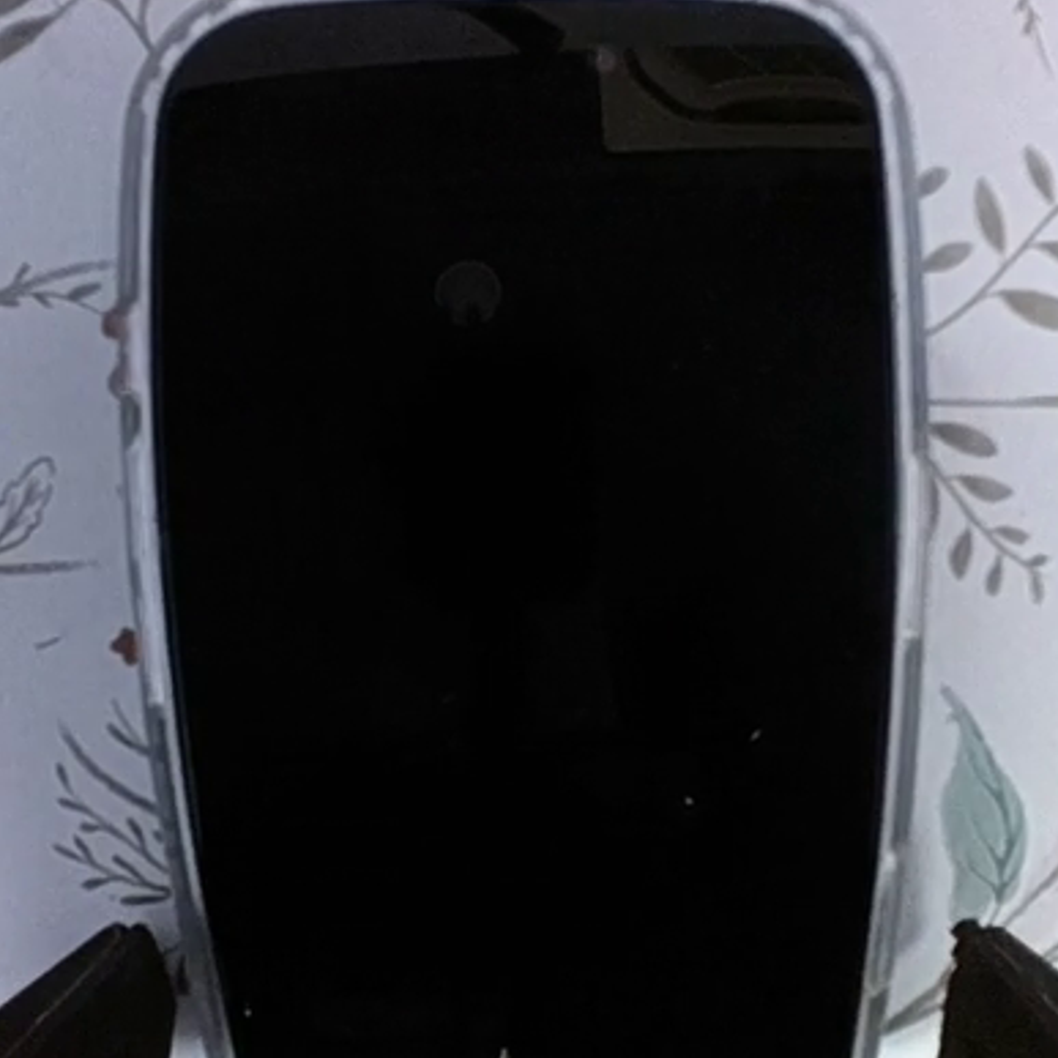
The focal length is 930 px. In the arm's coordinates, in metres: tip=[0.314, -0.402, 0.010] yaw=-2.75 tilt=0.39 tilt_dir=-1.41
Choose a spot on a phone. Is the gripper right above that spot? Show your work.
Phone: at (518, 589)
Spot straight below the gripper: (552, 991)
Error right in the image ≈ -0.004 m
Error up in the image ≈ 0.046 m
Image right, in the arm's axes = (cos(yaw), sin(yaw)) = (cos(-2.75), sin(-2.75)) = (-0.924, -0.382)
Image up, in the arm's axes = (-sin(yaw), cos(yaw)) = (0.382, -0.924)
Move = error right · image right + error up · image up = -0.004 · (-0.924, -0.382) + 0.046 · (0.382, -0.924) = (0.021, -0.041) m
Goal = tip + move = (0.314, -0.402) + (0.021, -0.041) = (0.335, -0.443) m
Distance to move = √(0.021² + (-0.041)²) = 0.046 m
Lined up (within 0.02 m)? 0.046 ≥ 0.02, so no
